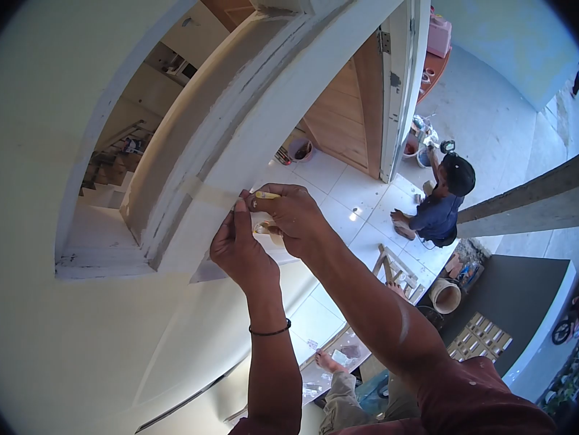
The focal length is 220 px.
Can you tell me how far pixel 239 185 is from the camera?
0.28 meters

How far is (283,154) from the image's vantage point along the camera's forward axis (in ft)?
8.63

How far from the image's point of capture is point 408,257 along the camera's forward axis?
6.730 feet

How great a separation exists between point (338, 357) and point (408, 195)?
1757 millimetres

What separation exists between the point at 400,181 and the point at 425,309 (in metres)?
1.57

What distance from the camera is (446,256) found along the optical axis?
1.93 metres

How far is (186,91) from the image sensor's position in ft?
0.75

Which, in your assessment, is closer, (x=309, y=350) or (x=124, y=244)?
(x=124, y=244)

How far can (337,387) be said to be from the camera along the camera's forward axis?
83.9 cm

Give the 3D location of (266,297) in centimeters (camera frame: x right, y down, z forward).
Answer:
(-3.1, 10.8, 28.6)

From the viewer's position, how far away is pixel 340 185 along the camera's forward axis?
7.924 ft

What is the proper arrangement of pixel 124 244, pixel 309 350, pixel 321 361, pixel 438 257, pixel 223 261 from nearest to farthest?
pixel 124 244
pixel 223 261
pixel 321 361
pixel 438 257
pixel 309 350

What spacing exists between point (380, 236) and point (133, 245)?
7.583 feet

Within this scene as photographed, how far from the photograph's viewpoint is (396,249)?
2.06 meters

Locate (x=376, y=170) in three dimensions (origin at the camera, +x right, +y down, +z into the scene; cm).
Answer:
(84.0, -45.6, 200.8)

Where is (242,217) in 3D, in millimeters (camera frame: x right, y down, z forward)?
(-65, -1, 302)

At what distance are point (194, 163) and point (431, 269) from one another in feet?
8.22

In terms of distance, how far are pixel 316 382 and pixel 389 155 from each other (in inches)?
65.98

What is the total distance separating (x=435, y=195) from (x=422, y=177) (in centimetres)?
144.3

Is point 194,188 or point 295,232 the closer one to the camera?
point 194,188

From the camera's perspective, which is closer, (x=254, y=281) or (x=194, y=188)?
(x=194, y=188)

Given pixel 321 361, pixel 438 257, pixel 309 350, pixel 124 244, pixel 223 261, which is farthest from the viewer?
pixel 309 350

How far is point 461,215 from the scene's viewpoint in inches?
65.35
